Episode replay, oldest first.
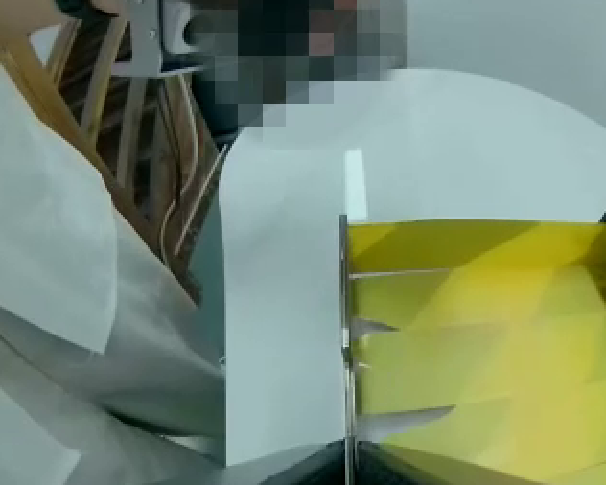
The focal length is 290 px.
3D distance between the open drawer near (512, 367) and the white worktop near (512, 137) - 0.31 m.
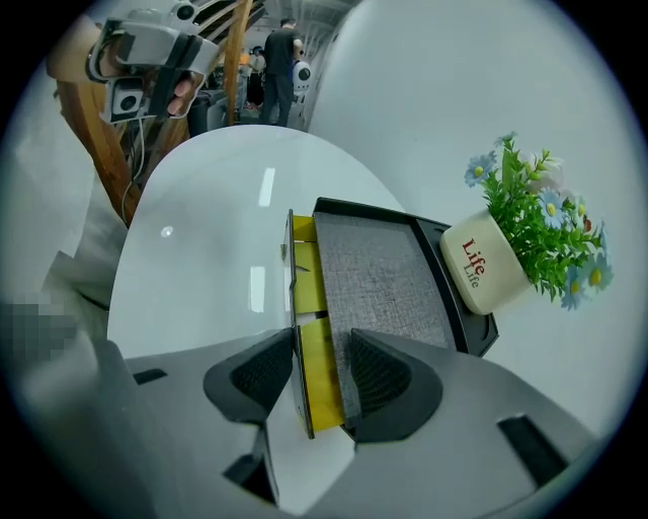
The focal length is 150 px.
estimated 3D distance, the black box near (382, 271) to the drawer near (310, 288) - 0.08 m.
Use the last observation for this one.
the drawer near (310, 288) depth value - 0.13 m.
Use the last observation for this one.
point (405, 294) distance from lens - 0.14 m.
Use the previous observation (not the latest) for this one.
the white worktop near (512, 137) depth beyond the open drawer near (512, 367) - 0.18 m.
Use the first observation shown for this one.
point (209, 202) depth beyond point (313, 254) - 1.32 m.
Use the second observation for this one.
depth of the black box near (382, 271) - 0.15 m.
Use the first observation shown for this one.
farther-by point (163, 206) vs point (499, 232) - 1.10 m.
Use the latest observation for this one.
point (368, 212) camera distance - 0.18 m.
